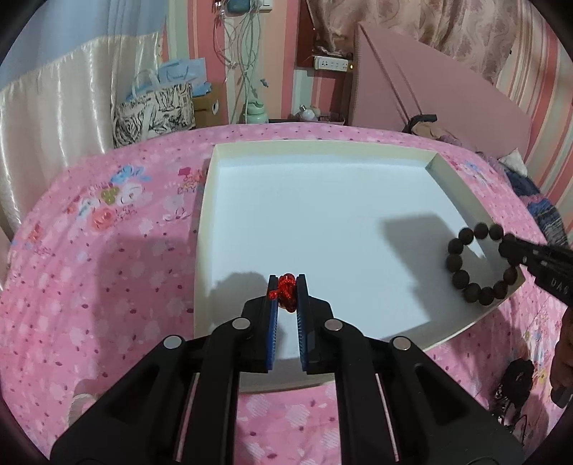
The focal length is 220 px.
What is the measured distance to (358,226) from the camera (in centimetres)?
20.9

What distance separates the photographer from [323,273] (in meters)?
0.175

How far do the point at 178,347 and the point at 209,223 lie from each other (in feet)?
0.435

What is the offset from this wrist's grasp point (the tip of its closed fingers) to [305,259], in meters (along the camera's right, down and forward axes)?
(0.016, -0.009, 0.051)

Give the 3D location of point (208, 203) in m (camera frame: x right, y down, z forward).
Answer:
(-0.069, -0.022, 0.189)

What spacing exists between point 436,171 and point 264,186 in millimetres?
267

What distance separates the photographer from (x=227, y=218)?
0.204 meters

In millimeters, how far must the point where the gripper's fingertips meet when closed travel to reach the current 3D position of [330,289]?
50

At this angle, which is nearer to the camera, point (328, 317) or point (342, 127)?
point (328, 317)

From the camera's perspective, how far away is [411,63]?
2.176 feet

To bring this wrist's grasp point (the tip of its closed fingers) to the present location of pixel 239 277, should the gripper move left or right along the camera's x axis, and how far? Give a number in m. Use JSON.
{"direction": "left", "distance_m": 0.036}

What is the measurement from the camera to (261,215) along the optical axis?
0.210 m

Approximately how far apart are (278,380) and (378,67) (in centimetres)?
102.0

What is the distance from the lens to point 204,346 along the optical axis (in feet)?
0.219

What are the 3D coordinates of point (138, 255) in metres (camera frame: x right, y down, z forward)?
(-0.135, 0.025, 0.169)

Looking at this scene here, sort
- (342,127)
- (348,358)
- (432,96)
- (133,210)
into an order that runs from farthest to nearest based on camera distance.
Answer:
(432,96), (342,127), (133,210), (348,358)

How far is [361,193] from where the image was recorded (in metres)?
0.241

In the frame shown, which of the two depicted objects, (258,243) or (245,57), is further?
(245,57)

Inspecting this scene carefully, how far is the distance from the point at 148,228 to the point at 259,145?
0.498 feet

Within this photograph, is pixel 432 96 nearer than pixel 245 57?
No

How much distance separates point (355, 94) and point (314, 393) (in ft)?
3.132

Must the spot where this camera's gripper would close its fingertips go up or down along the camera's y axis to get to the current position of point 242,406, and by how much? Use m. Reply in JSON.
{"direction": "down", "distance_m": 0.080}

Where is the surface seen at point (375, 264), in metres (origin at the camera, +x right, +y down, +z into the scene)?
(0.078, 0.032, 0.182)

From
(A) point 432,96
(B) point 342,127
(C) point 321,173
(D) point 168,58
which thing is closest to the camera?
(C) point 321,173

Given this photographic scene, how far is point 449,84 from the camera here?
0.722 metres

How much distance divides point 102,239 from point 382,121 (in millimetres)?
1041

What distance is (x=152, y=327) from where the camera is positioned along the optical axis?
5.21 inches
